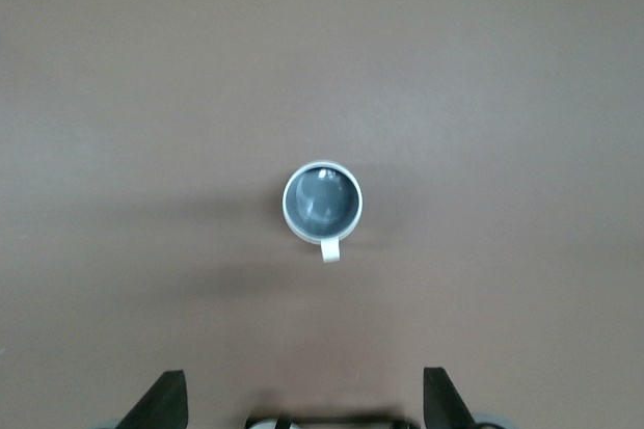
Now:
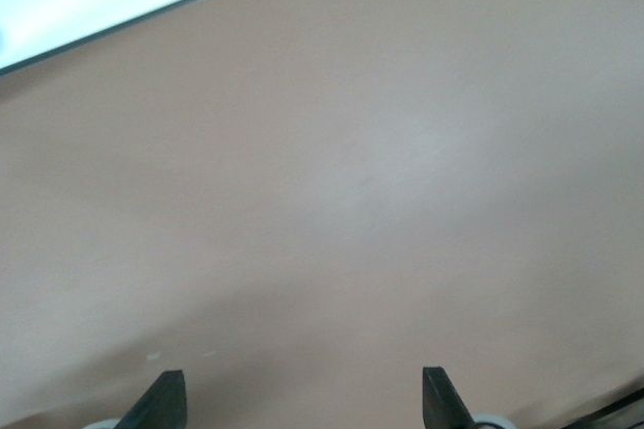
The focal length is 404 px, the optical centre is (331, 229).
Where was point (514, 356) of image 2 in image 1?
[292, 343]
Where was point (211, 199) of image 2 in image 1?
[69, 99]
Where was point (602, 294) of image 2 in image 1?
[395, 325]
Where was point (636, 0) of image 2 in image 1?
[555, 62]
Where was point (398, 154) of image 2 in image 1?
[253, 123]
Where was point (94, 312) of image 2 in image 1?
out of view
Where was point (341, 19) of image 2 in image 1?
out of view
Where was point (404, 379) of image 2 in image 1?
[189, 321]
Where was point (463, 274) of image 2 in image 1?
[273, 256]
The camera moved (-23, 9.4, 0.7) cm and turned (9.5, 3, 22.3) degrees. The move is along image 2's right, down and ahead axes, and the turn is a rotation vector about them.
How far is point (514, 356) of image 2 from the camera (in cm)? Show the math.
Match in image 1: (292, 343)
Lens distortion: small
Without the rotation = (292, 343) rotated by (-9.5, -3, -22.3) degrees = (331, 430)
Shift in x = 331 − 514 = -183 px
Pixels from centre = 331 − 331 = 0 px
Depth = (focal length × move right − pixels from centre × move ahead) / shift = (404 × (-23) − 0 × 0.7) / (-183) = (-9292 − 0) / (-183) = -9292 / (-183) = 50.8 cm
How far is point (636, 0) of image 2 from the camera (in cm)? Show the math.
Match in image 1: (555, 62)
Lens distortion: small
Without the rotation = (555, 62) rotated by (-9.5, -3, -22.3) degrees = (455, 76)
Shift in x = 455 − 636 = -181 px
Pixels from centre = 455 − 331 = 124 px
Depth = (focal length × move right − pixels from centre × move ahead) / shift = (404 × (-23) − 124 × 0.7) / (-181) = (-9292 − 86.8) / (-181) = -9378.8 / (-181) = 51.8 cm
